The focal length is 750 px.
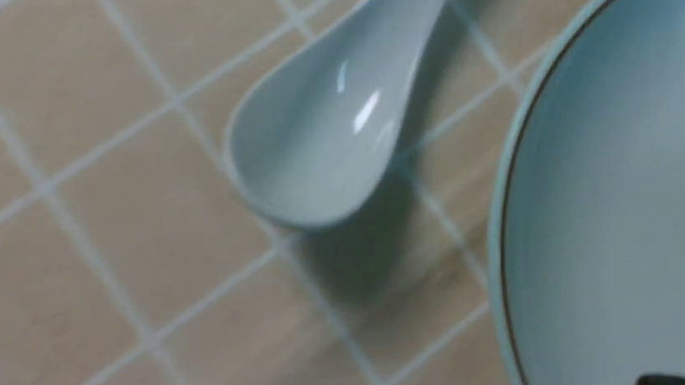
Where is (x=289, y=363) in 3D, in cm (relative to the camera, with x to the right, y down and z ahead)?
(-1.4, 4.5, 19.7)

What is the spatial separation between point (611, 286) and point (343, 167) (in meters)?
0.079

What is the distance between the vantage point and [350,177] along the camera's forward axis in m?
0.200

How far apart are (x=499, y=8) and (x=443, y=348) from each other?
0.321 ft

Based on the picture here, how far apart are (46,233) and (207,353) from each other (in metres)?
0.051

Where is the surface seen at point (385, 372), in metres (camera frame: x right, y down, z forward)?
(0.011, 0.048, 0.197)

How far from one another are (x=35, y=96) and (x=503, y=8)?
12.9 cm

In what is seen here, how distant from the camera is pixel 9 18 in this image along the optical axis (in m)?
0.214

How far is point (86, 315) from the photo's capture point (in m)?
0.199

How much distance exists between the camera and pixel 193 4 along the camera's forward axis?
0.215m

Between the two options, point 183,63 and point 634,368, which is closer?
point 634,368

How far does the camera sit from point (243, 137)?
0.664ft

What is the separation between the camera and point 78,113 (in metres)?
0.209

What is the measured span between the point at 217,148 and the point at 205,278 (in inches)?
1.38

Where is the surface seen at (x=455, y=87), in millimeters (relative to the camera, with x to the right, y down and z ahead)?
(32, -30, 211)

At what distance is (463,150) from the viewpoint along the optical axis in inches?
8.18

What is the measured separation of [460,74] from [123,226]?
0.327ft

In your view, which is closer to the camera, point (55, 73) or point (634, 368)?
point (634, 368)

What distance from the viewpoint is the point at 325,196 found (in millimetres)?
198

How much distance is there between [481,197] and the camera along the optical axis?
0.674ft
